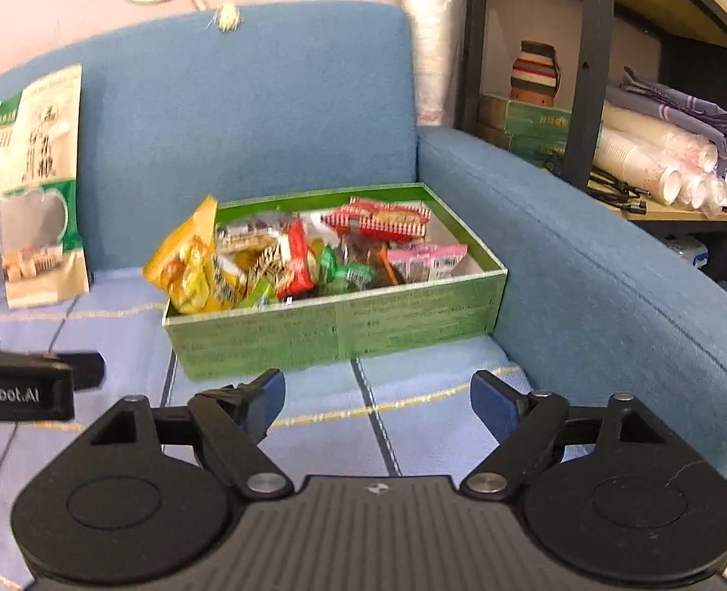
In this image, the depth of the point at (616, 322) is roughly 175 mm.
A string stretched from the point at (384, 47) to the point at (354, 5) would measure 81 mm.
The camera is separated from the point at (354, 5) by 400 mm.
The distance between the lens and the point at (392, 430) is 238 mm.
The depth gap between the point at (401, 298) and the farther point at (576, 166) is 49 mm.
The 3D distance between the point at (489, 229) and the point at (401, 298) comes to 102 mm.
From where the picture was taken, the point at (384, 47) is about 416 mm away.
From the viewpoint of this photo, the point at (489, 229) is 305 mm away.
